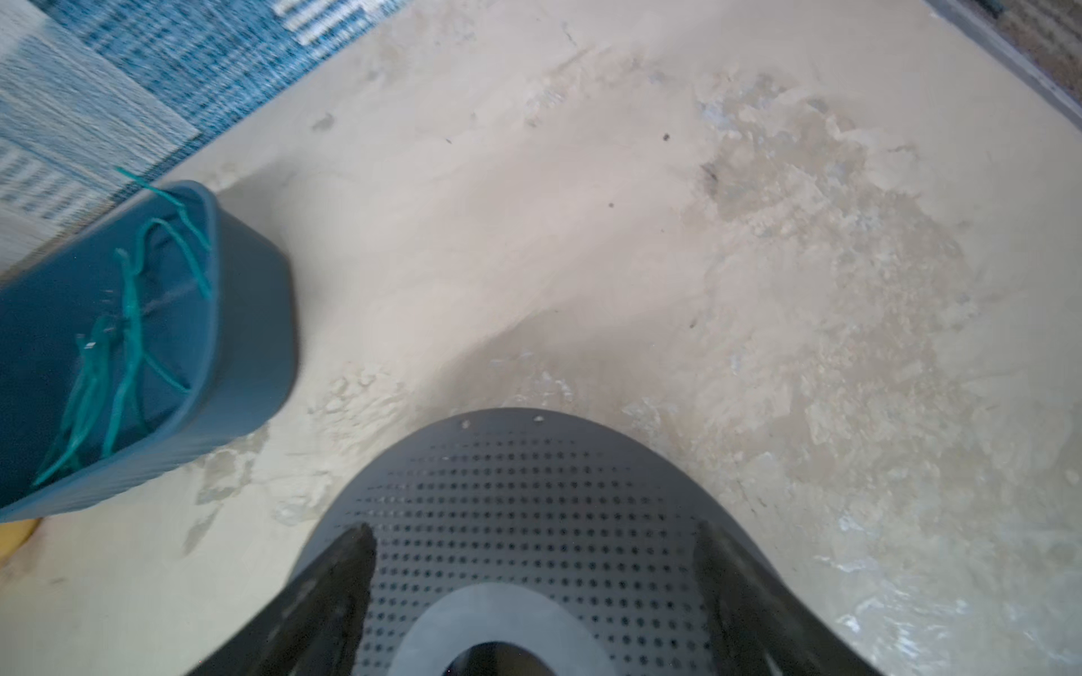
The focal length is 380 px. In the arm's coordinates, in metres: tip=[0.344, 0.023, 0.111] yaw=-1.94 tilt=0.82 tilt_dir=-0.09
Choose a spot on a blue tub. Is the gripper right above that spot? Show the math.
Blue tub: pixel (223, 341)
Where the gripper would land: (565, 526)
Offset right in the picture: about -0.185 m
Offset up in the picture: about 0.080 m
Picture right, in the arm's axes = (cos(yaw), sin(yaw)) = (cos(-1.94), sin(-1.94)) = (-0.361, -0.933)
Picture up, in the arm's axes = (-sin(yaw), cos(yaw)) = (0.933, -0.361)
Move = offset right * picture right + offset up * picture up = -0.185 * (-0.361, -0.933) + 0.080 * (0.933, -0.361) = (0.141, 0.144) m
Goal = tip + move = (0.344, 0.023) + (0.141, 0.144) = (0.485, 0.167) m
Length of the move = sqrt(0.141^2 + 0.144^2) = 0.202 m
Lined up (within 0.02 m)? 0.202 >= 0.02, so no
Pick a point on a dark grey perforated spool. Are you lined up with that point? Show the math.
Dark grey perforated spool: pixel (527, 498)
Where the gripper would land: (565, 526)
Offset right in the picture: about -0.014 m
Offset up in the picture: about 0.008 m
Picture right, in the arm's axes = (cos(yaw), sin(yaw)) = (cos(-1.94), sin(-1.94)) = (-0.361, -0.933)
Picture up, in the arm's axes = (-sin(yaw), cos(yaw)) = (0.933, -0.361)
Move = offset right * picture right + offset up * picture up = -0.014 * (-0.361, -0.933) + 0.008 * (0.933, -0.361) = (0.013, 0.010) m
Goal = tip + move = (0.344, 0.023) + (0.013, 0.010) = (0.357, 0.033) m
Length of the move = sqrt(0.013^2 + 0.010^2) = 0.016 m
Lined up (within 0.02 m)? 0.016 < 0.02, so yes
